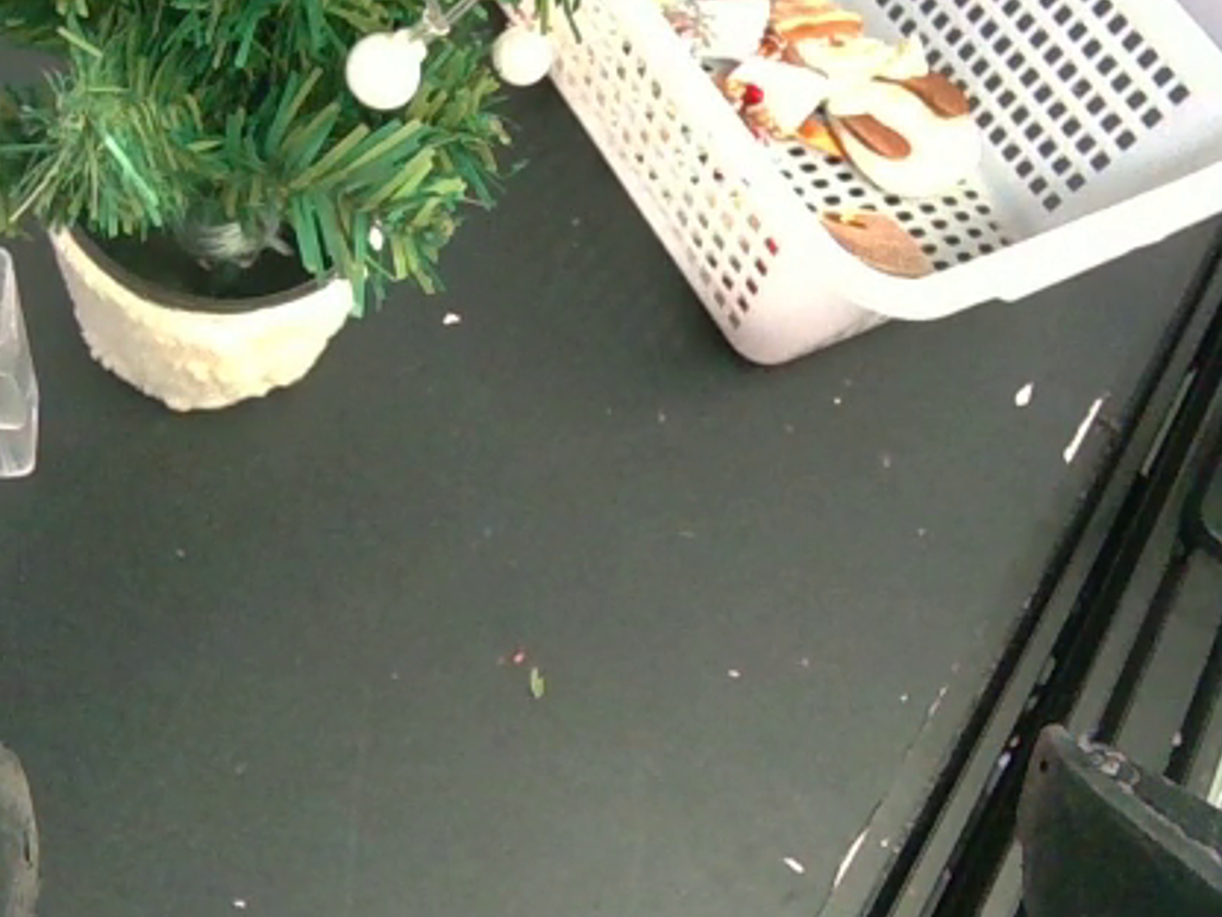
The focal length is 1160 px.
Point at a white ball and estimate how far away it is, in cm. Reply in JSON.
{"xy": [389, 60], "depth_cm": 23.3}
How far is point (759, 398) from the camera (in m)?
0.451
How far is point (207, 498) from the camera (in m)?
0.368
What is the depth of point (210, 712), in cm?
33.5
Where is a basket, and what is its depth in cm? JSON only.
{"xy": [1126, 133], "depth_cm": 50.3}
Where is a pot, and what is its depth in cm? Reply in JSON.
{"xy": [201, 354], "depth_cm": 34.4}
